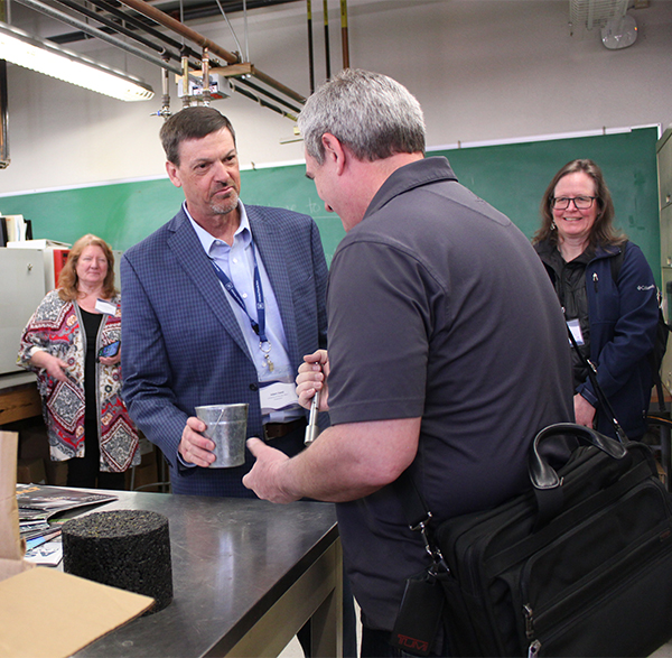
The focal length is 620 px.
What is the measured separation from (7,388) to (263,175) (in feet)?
8.19

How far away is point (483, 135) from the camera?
14.2 ft

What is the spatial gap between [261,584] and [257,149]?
14.5ft

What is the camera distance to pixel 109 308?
3.30 m

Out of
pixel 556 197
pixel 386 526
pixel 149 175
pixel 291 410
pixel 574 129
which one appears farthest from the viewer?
pixel 149 175

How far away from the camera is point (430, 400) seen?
2.70 feet

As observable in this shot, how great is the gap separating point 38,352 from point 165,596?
2677 millimetres

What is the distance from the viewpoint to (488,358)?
2.66ft

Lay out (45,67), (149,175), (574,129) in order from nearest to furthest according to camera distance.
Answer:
(45,67)
(574,129)
(149,175)

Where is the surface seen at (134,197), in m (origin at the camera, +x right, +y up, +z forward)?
(-1.67, 1.09, 5.15)

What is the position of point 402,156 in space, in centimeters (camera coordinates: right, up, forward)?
(10, 26, 94)

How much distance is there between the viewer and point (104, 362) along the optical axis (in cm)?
319

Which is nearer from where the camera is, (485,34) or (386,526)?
(386,526)

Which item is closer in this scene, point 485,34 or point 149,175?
point 485,34

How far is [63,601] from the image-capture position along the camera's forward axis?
0.65m

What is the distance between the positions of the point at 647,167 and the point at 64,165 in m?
4.62

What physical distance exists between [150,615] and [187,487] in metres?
0.73

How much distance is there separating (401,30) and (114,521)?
14.4 ft

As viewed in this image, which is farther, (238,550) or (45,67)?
(45,67)

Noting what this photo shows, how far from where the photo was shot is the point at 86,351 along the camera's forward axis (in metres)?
3.23

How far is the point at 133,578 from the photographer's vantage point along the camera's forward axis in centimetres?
79

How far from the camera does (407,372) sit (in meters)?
0.76

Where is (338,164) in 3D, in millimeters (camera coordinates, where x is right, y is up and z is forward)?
(4, 250, 943)
